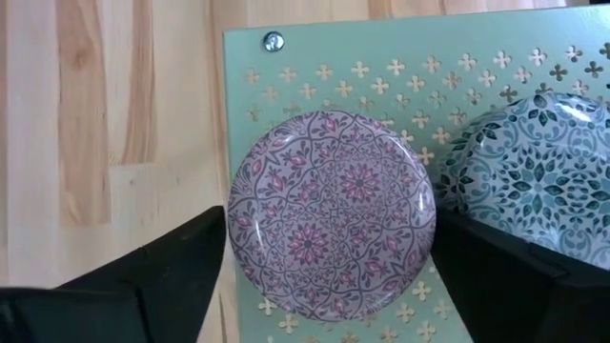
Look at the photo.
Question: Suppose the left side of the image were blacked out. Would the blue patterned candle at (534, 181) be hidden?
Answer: no

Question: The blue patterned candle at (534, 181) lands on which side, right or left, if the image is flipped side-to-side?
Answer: left

